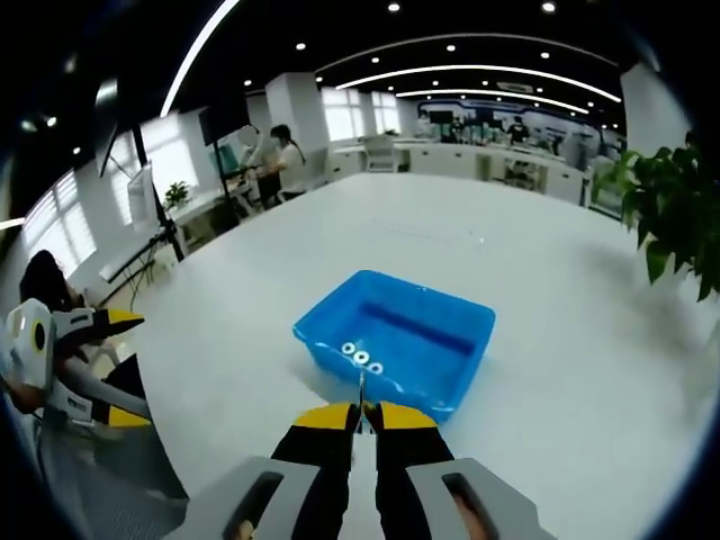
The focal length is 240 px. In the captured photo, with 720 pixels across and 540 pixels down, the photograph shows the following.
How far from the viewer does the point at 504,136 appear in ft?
11.82

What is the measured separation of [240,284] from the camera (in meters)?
0.41

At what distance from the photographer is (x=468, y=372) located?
0.16 m

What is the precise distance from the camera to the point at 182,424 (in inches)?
7.32

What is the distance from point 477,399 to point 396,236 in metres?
0.36

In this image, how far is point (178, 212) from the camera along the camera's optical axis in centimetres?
177.7

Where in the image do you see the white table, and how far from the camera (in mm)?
(540, 259), 352 mm

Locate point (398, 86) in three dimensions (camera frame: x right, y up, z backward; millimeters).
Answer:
(917, 5165, -4421)

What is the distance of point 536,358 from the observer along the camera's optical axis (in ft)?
0.68

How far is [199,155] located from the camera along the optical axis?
2.93 m

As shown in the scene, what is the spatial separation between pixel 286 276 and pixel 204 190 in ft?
13.84

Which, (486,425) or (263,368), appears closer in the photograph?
(486,425)

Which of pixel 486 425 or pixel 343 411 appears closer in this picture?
pixel 343 411

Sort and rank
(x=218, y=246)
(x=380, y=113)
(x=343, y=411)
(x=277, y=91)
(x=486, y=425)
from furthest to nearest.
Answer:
(x=380, y=113), (x=277, y=91), (x=218, y=246), (x=486, y=425), (x=343, y=411)

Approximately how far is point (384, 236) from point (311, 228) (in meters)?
0.20

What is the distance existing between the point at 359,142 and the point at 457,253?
5.83 m

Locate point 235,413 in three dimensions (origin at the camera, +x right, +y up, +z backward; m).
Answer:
(-0.137, -0.135, -0.204)

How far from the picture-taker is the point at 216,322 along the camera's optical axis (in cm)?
33.1

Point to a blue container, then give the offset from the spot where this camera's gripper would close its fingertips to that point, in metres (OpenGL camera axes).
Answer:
(396,339), offset (0.034, 0.003, -0.138)
